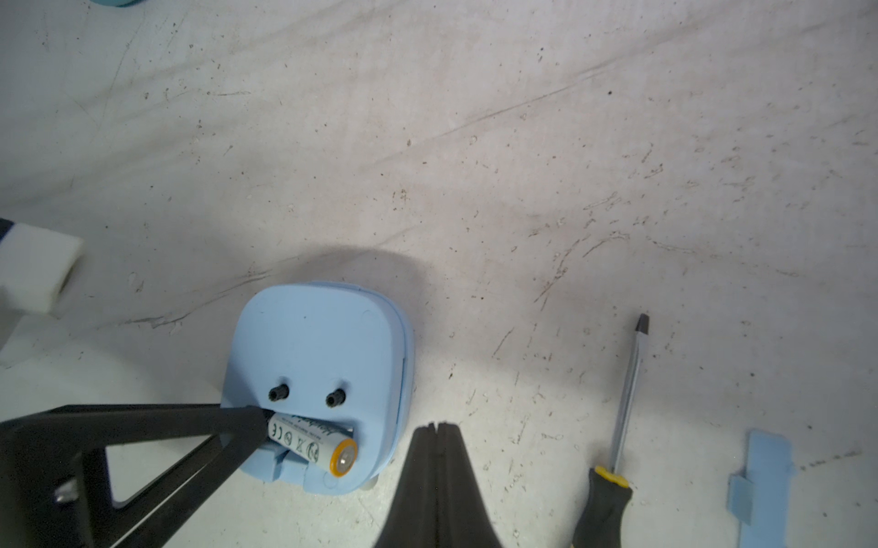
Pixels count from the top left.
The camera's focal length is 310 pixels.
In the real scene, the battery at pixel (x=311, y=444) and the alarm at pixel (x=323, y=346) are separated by 4.0 cm, point to point.
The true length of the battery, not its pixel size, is 4.6 cm.
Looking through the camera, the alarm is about 14.9 cm away.
